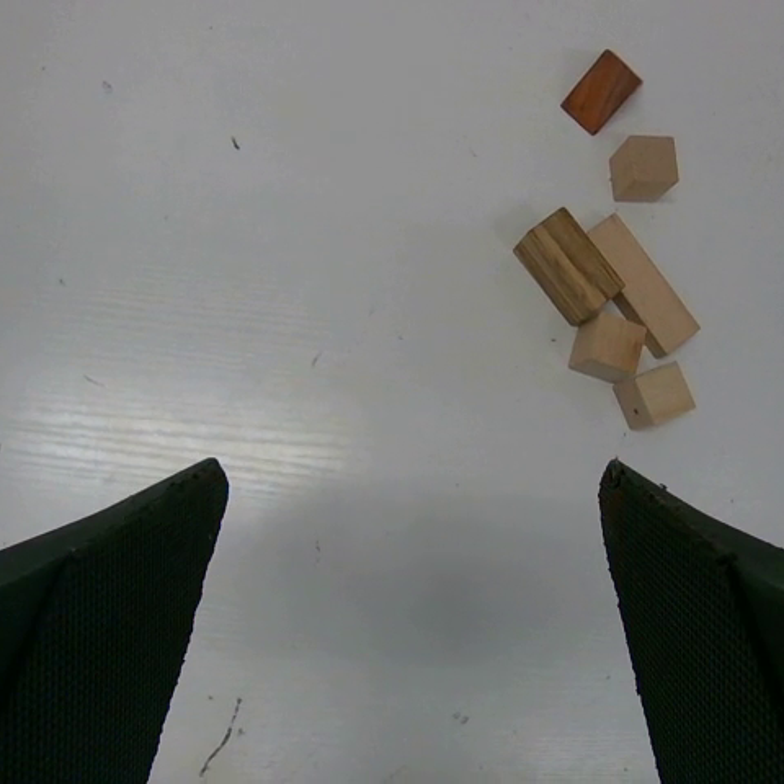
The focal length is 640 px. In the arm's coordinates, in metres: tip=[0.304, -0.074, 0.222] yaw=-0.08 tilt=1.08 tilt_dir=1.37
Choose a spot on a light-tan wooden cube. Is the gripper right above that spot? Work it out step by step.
Light-tan wooden cube: at (642, 167)
Going straight down, the gripper lands at: (344, 496)
Error right in the picture ~ 0.169 m
Error up in the picture ~ 0.196 m
Picture right, in the arm's axes = (cos(yaw), sin(yaw)) = (cos(-0.08), sin(-0.08)) = (0.997, -0.080)
Picture up, in the arm's axes = (-sin(yaw), cos(yaw)) = (0.080, 0.997)
Move = error right * picture right + error up * picture up = 0.169 * (0.997, -0.080) + 0.196 * (0.080, 0.997) = (0.184, 0.182) m
New position = tip + move = (0.304, -0.074) + (0.184, 0.182) = (0.488, 0.108) m
Distance to move = sqrt(0.184**2 + 0.182**2) = 0.259 m
Lined up (within 0.02 m)? 0.259 >= 0.02, so no
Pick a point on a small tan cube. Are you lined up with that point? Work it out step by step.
Small tan cube: at (606, 350)
Going straight down, the gripper lands at: (344, 496)
Error right in the picture ~ 0.142 m
Error up in the picture ~ 0.083 m
Picture right, in the arm's axes = (cos(yaw), sin(yaw)) = (cos(-0.08), sin(-0.08)) = (0.997, -0.080)
Picture up, in the arm's axes = (-sin(yaw), cos(yaw)) = (0.080, 0.997)
Move = error right * picture right + error up * picture up = 0.142 * (0.997, -0.080) + 0.083 * (0.080, 0.997) = (0.148, 0.071) m
New position = tip + move = (0.304, -0.074) + (0.148, 0.071) = (0.452, -0.003) m
Distance to move = sqrt(0.148**2 + 0.071**2) = 0.164 m
Lined up (within 0.02 m)? 0.164 >= 0.02, so no
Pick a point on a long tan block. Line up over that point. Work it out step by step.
Long tan block: at (647, 301)
Going straight down, the gripper lands at: (344, 496)
Error right in the picture ~ 0.177 m
Error up in the picture ~ 0.119 m
Picture right, in the arm's axes = (cos(yaw), sin(yaw)) = (cos(-0.08), sin(-0.08)) = (0.997, -0.080)
Picture up, in the arm's axes = (-sin(yaw), cos(yaw)) = (0.080, 0.997)
Move = error right * picture right + error up * picture up = 0.177 * (0.997, -0.080) + 0.119 * (0.080, 0.997) = (0.186, 0.104) m
New position = tip + move = (0.304, -0.074) + (0.186, 0.104) = (0.490, 0.030) m
Distance to move = sqrt(0.186**2 + 0.104**2) = 0.213 m
Lined up already (within 0.02 m)? 0.213 >= 0.02, so no
